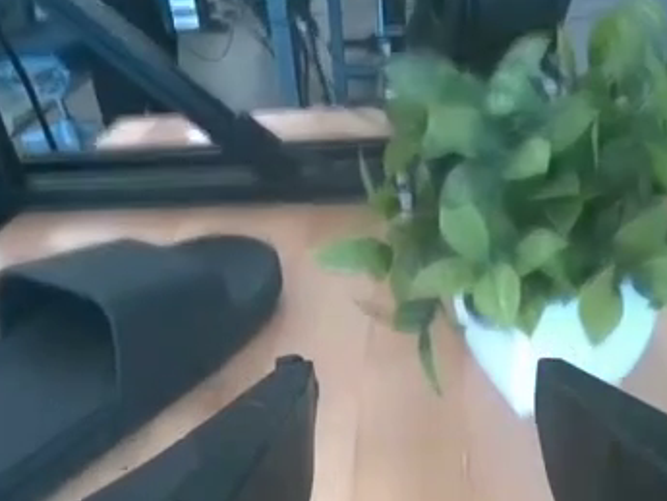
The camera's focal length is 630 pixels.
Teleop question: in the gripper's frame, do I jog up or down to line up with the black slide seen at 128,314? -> down
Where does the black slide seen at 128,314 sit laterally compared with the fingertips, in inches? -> 4.3 in left
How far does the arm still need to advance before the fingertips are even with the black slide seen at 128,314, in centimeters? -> 13.4 cm
